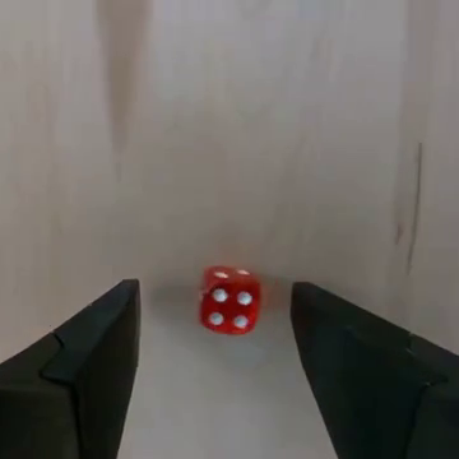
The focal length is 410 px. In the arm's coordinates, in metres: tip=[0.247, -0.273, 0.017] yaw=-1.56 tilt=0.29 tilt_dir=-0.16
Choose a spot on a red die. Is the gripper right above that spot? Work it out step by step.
Red die: at (230, 300)
Where the gripper would land: (214, 305)
Gap right in the picture ≈ 0.003 m
Gap up in the picture ≈ 0.003 m
Picture right, in the arm's axes = (cos(yaw), sin(yaw)) = (cos(-1.56), sin(-1.56)) = (0.011, -1.000)
Picture up, in the arm's axes = (-sin(yaw), cos(yaw)) = (1.000, 0.011)
Move = gap right × picture right + gap up × picture up = 0.003 × (0.011, -1.000) + 0.003 × (1.000, 0.011) = (0.003, -0.003) m
Target = tip + move = (0.247, -0.273) + (0.003, -0.003) = (0.250, -0.276) m
Distance to move = √(0.003² + (-0.003)²) = 0.004 m
Lined up (within 0.02 m)? 0.004 < 0.02, so yes
